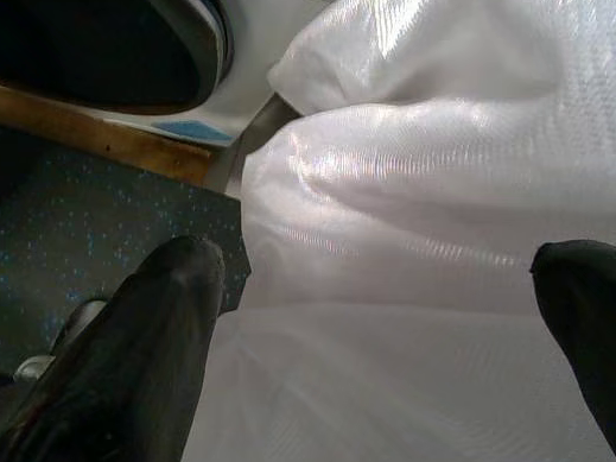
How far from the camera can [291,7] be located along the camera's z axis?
27.0cm

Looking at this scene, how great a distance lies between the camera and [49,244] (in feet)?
1.951

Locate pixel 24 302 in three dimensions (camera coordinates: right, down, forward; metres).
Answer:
(-0.347, 0.087, 0.588)

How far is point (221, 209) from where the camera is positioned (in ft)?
2.048

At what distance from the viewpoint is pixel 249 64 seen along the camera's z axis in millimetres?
356

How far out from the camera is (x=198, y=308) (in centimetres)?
8.4

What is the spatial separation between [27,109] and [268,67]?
436 mm

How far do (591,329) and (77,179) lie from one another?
2.045 feet

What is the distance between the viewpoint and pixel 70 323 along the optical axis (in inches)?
23.83

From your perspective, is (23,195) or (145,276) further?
(23,195)

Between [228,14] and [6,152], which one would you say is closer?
[228,14]

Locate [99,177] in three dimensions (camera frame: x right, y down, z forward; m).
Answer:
(-0.266, -0.068, 0.606)

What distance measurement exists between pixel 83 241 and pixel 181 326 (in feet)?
1.950

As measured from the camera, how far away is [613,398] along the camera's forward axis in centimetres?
8.1

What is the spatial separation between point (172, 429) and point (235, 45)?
301 mm

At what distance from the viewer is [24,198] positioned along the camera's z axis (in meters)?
0.584

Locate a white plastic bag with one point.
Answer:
[458, 140]
